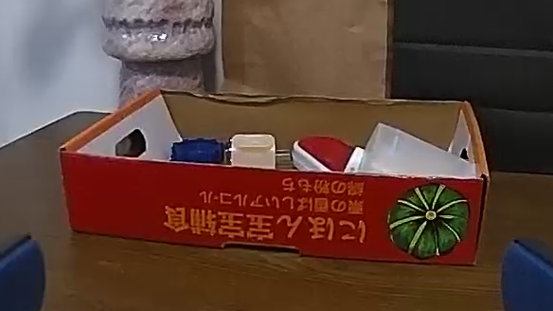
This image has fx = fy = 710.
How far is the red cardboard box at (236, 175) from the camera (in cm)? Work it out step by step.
Real size: about 32.2 cm
Endpoints: (62, 169), (486, 184)
Apparent size = sqrt((486 - 62)^2 + (184 - 169)^2) = 424 px
Distance from the camera = focal length * real size / apparent size = 710 * 32.2 / 424 = 53.9 cm
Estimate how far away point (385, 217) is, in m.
0.495
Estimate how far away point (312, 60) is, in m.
0.777
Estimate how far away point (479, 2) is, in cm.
68.1
